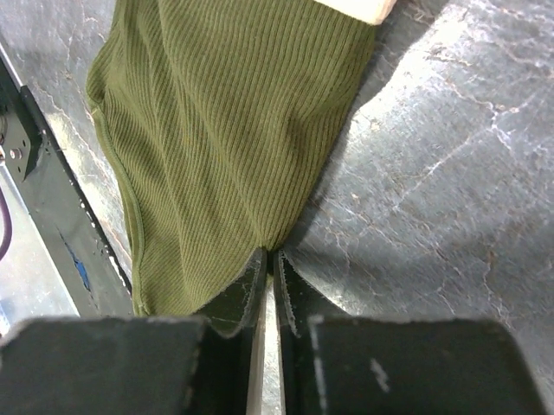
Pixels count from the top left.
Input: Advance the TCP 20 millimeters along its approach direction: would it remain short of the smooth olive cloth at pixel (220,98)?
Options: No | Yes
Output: Yes
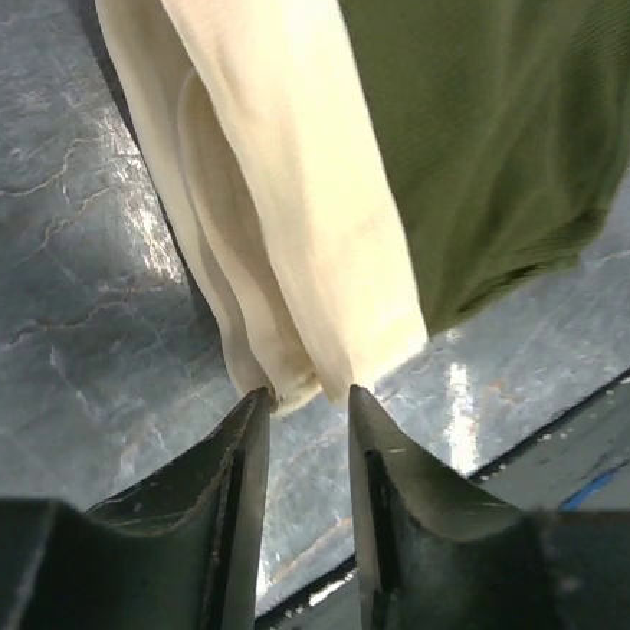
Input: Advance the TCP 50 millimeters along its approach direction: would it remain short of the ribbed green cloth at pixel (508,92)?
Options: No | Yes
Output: Yes
